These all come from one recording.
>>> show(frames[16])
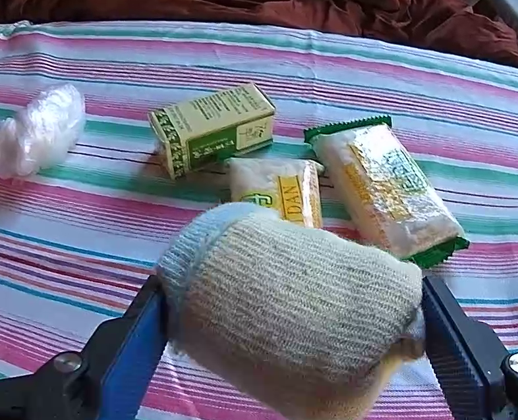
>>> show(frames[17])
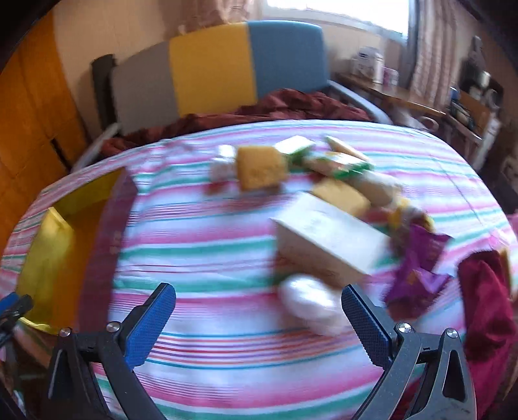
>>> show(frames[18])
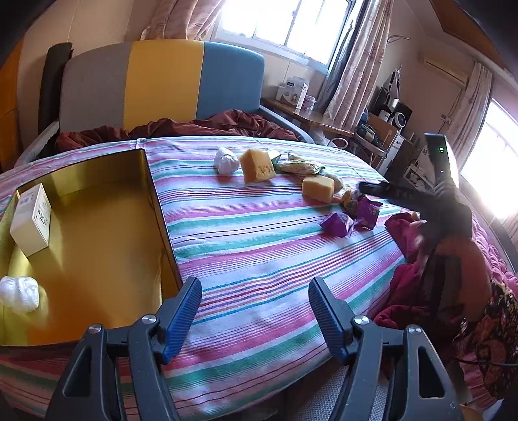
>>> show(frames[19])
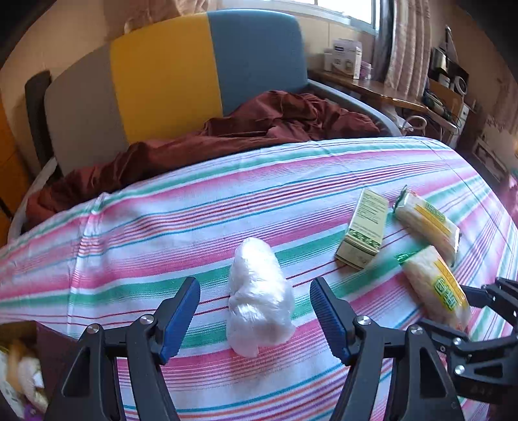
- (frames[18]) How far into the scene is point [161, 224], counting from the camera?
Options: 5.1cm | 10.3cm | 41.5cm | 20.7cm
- 20.7cm
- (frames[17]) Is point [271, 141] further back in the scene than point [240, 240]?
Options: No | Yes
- Yes
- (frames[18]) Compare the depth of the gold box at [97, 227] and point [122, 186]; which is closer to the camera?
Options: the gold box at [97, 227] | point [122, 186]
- the gold box at [97, 227]
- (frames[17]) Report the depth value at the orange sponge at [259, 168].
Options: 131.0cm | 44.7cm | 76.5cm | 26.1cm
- 26.1cm
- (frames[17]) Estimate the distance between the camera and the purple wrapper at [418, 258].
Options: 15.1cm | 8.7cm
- 15.1cm
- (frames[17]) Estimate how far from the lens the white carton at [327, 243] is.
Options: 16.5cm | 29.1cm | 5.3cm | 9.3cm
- 16.5cm
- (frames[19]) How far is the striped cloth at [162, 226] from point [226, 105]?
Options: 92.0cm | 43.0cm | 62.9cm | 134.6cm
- 62.9cm
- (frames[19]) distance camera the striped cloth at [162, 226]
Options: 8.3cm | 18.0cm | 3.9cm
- 18.0cm
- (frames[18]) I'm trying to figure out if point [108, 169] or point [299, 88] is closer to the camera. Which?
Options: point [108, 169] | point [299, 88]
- point [108, 169]
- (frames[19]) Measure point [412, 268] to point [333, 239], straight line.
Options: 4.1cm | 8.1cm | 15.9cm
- 8.1cm
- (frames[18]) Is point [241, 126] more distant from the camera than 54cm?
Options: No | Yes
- Yes
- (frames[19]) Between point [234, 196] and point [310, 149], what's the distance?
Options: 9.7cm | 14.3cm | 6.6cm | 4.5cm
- 14.3cm
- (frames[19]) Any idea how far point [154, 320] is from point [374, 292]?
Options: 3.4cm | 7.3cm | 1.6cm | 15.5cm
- 15.5cm
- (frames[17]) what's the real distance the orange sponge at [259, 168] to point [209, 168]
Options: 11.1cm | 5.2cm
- 11.1cm
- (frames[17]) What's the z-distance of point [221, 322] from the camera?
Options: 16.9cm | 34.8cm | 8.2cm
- 16.9cm
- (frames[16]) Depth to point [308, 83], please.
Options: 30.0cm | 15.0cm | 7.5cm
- 30.0cm
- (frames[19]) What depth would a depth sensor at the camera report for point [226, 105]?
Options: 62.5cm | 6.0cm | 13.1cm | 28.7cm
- 62.5cm
